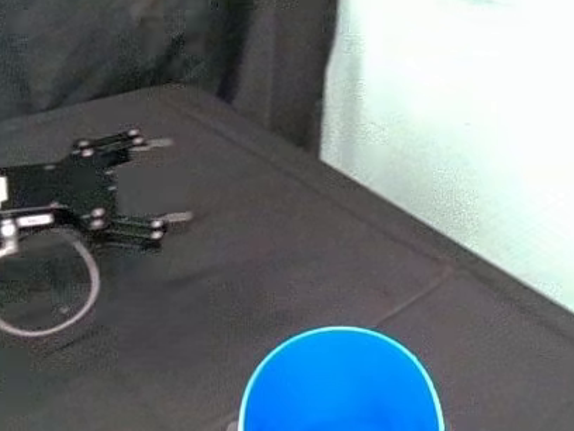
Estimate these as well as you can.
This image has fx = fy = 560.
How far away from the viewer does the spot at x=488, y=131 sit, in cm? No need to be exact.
Somewhere near 82 centimetres.

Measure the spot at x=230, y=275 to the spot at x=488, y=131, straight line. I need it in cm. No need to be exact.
~49 centimetres

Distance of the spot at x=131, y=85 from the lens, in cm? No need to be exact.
Depth: 88 centimetres.

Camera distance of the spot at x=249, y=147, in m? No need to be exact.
It's roughly 0.74 metres from the lens.

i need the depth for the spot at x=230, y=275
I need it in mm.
Maybe 526 millimetres.

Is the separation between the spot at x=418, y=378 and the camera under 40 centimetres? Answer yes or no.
Yes.

